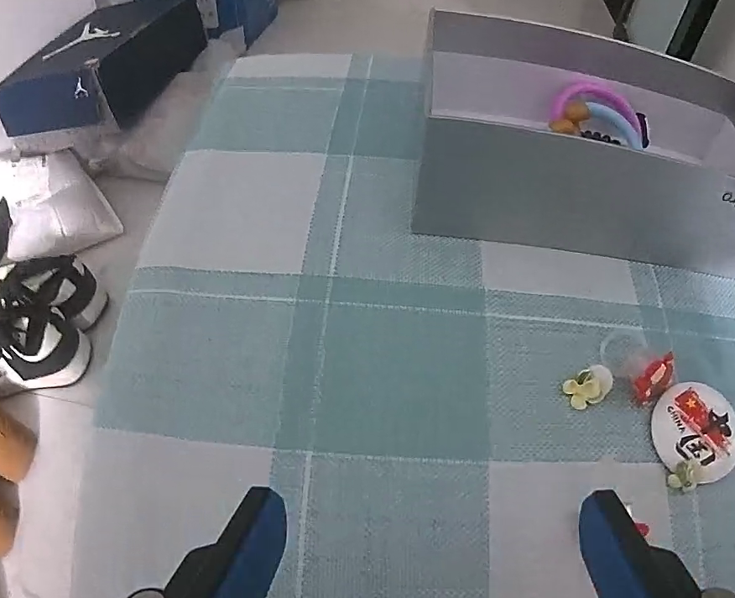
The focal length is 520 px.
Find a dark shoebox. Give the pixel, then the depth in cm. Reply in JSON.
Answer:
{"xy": [105, 60], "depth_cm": 64.2}

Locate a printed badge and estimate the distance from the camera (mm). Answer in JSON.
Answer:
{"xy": [696, 429], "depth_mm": 164}

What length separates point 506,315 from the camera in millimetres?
198

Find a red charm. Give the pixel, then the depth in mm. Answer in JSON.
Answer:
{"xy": [654, 378], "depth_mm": 164}

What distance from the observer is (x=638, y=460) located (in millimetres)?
164

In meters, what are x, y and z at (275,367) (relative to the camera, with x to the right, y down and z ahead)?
(-0.033, 0.024, 0.184)

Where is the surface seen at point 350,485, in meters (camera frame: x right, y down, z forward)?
(-0.006, 0.060, 0.161)

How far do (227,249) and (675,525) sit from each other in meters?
0.208

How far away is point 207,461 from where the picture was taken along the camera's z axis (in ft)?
0.537

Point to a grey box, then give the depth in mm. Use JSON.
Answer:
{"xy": [598, 201], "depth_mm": 189}

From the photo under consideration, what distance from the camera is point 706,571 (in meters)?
0.138

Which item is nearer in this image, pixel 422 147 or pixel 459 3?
pixel 422 147

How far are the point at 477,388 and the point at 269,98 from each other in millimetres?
199

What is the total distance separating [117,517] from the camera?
15.1 cm

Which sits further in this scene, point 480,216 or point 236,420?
point 480,216

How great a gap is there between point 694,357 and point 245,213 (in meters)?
0.206

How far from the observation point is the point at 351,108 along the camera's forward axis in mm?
269

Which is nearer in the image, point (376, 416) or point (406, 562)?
point (406, 562)

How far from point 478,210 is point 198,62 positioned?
87.7cm

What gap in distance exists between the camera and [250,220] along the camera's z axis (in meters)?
0.223

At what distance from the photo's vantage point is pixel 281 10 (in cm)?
125.8

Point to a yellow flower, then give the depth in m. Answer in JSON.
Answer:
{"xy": [586, 386], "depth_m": 0.174}
